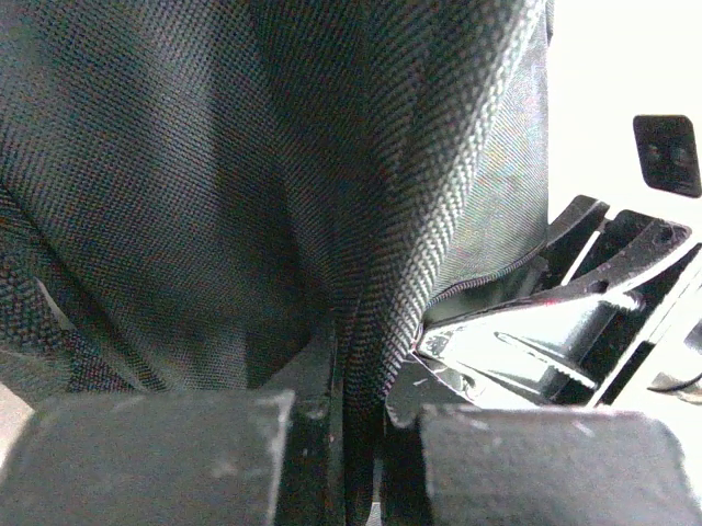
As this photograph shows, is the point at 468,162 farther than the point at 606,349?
No

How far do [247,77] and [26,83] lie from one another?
0.173 feet

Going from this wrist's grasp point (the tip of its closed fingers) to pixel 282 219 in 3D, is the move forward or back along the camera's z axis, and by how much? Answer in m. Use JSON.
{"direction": "back", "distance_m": 0.024}

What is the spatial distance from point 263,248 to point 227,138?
1.28 inches

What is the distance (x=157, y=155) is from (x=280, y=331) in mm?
64

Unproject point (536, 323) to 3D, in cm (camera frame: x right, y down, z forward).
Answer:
(8.0, 2.7, 19.3)

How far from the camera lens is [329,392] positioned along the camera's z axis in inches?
3.14

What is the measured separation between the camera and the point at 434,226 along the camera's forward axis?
2.98 inches

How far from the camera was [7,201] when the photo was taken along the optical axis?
4.27 inches

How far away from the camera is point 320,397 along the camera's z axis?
0.077m

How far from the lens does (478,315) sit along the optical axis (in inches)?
7.60

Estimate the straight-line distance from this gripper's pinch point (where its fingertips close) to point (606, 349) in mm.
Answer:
120

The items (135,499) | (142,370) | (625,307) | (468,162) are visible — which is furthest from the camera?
(625,307)

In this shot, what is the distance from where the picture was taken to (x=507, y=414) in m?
0.033

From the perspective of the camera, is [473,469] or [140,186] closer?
[473,469]

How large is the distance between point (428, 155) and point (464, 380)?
0.161 metres

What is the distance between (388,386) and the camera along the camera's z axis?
0.083m

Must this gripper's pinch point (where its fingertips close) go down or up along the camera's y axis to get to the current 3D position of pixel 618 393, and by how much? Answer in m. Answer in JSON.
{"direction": "down", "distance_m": 0.040}

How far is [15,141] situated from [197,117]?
4.4 cm

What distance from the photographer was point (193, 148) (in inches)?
4.44

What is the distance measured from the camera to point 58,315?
0.127m

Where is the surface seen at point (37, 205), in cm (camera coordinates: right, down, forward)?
(-8.4, -1.5, 11.1)

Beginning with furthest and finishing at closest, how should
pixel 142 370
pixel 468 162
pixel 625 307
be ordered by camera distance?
pixel 625 307 > pixel 142 370 > pixel 468 162

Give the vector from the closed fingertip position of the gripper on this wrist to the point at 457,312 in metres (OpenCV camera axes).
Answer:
(0.047, 0.004, 0.056)

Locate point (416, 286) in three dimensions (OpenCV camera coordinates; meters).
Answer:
(0.011, 0.004, 0.081)

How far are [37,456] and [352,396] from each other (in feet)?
0.198
